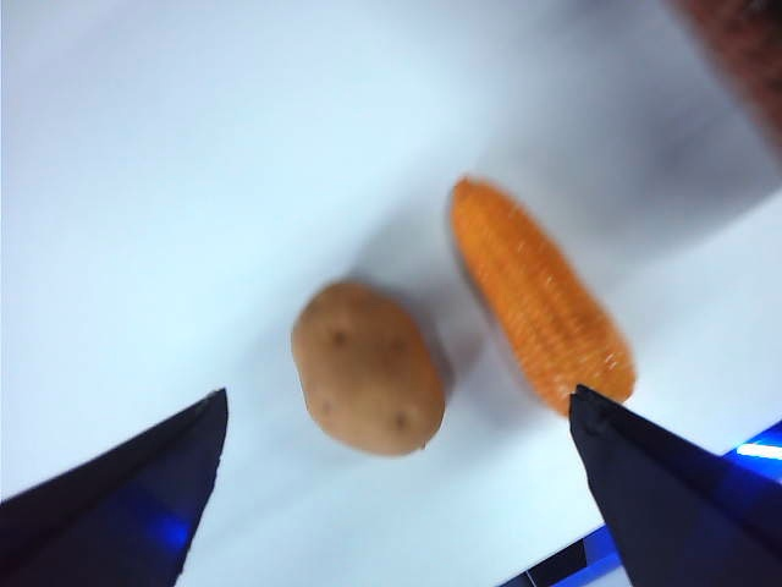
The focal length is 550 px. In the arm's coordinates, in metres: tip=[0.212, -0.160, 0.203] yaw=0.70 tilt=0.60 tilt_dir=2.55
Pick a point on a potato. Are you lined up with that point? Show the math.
Potato: at (365, 367)
Going straight down, the gripper lands at: (461, 410)
Gap right in the image: about -0.036 m
Gap up in the image: about 0.019 m
Image right, in the arm's axes = (cos(yaw), sin(yaw)) = (cos(0.70), sin(0.70)) = (0.765, 0.644)
Image up, in the arm's axes = (-sin(yaw), cos(yaw)) = (-0.644, 0.765)
Move = gap right * image right + gap up * image up = -0.036 * (0.765, 0.644) + 0.019 * (-0.644, 0.765) = (-0.040, -0.009) m
Goal = tip + move = (0.212, -0.160) + (-0.040, -0.009) = (0.172, -0.169) m
Distance to move = sqrt((-0.040)^2 + (-0.009)^2) = 0.041 m
Lined up (within 0.02 m)? 0.041 >= 0.02, so no
